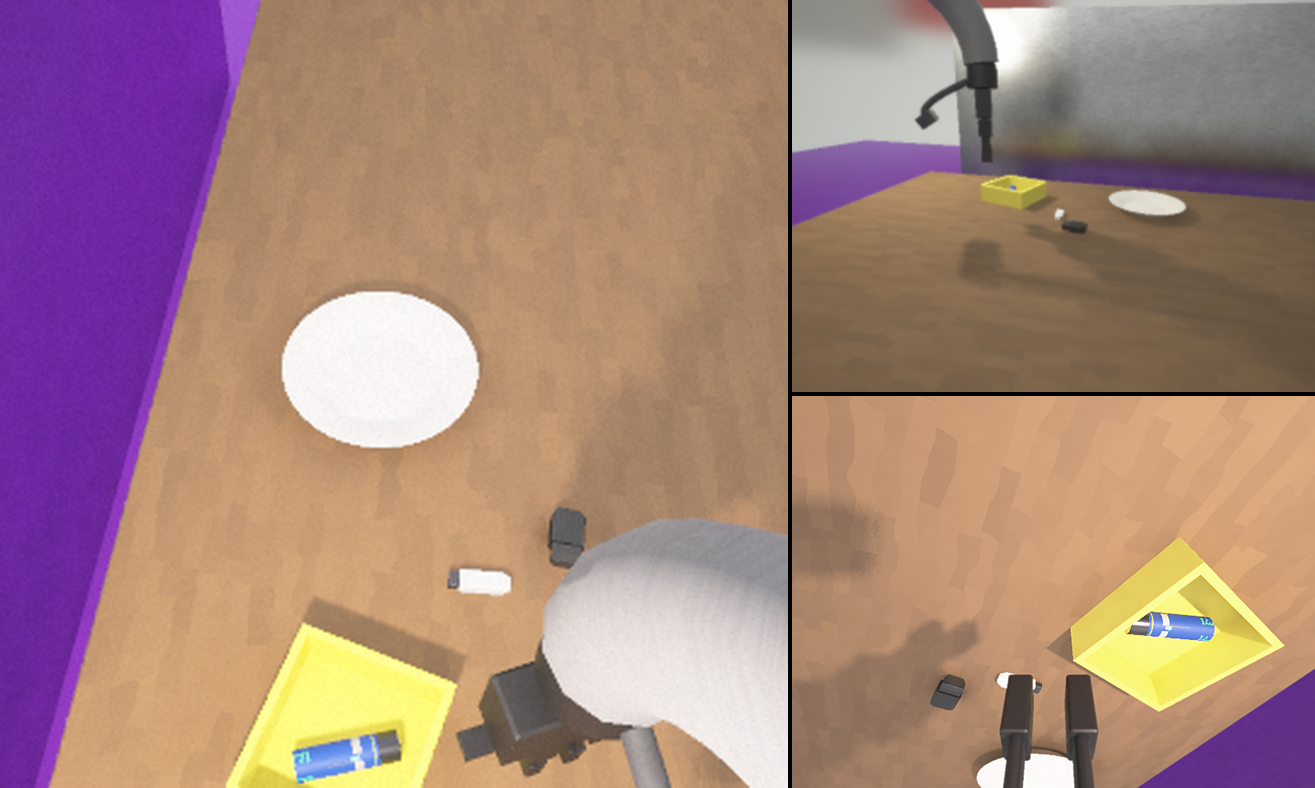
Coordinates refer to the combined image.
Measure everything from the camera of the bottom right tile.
Prompt: Can you tell how far the plug seen at [948, 692] is from the camera?
Response: 28.1 cm.

Prompt: The tray seen at [1166, 659] and the plate seen at [1034, 773]: which one is nearer to the camera?
Response: The tray.

Prompt: depth of the spot at [1018, 446]
Response: 16.3 cm.

Prompt: What's the distance to the battery seen at [1173, 626] from the camera position?
Response: 21.9 cm.

Prompt: please estimate depth for the spot at [1240, 520]
Response: 19.1 cm.

Prompt: I'm trying to figure out how much farther back the spot at [938, 721] is than the spot at [811, 537]. Any idea?
Response: 14.2 cm.

Prompt: Let me know the depth of the spot at [806, 459].
Response: 16.7 cm.

